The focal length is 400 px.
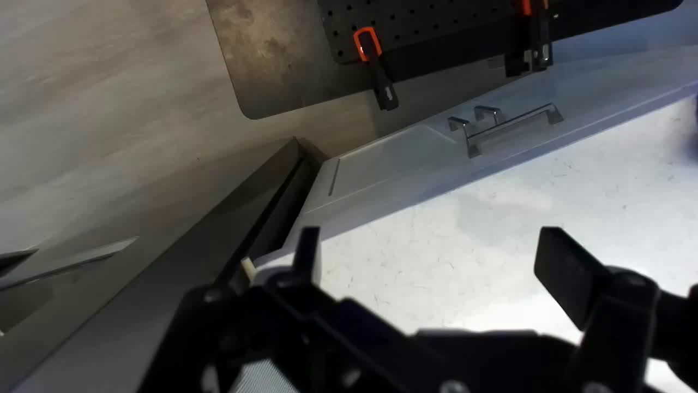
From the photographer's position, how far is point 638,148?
488 mm

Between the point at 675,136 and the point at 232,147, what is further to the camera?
the point at 232,147

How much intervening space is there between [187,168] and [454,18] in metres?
1.251

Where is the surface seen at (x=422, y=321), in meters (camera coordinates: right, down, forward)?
(0.101, 0.178, 0.571)

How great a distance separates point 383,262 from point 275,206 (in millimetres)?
331

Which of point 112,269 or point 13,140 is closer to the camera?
point 112,269

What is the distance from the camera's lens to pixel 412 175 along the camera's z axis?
0.691 m

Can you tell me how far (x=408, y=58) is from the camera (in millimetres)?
570

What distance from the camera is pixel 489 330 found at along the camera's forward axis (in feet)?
1.880

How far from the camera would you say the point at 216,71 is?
1.416 metres

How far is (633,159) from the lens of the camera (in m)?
0.492

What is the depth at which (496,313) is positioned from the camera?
0.569 meters

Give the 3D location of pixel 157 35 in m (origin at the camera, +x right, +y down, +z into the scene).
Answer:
(-0.670, -0.557, 1.381)

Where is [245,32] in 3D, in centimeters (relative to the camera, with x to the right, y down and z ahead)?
(-14.9, -23.0, 55.9)

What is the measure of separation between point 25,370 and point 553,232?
0.311m

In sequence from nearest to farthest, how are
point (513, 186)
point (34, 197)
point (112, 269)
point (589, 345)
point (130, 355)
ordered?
point (589, 345), point (130, 355), point (112, 269), point (513, 186), point (34, 197)

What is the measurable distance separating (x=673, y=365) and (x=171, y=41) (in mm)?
1573

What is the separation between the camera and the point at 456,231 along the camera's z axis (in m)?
0.530

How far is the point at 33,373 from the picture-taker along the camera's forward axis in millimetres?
247

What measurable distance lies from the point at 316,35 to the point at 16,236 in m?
1.732

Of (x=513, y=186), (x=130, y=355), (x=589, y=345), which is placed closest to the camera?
(x=589, y=345)

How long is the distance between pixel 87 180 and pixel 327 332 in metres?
1.784

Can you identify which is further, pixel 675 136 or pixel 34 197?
pixel 34 197
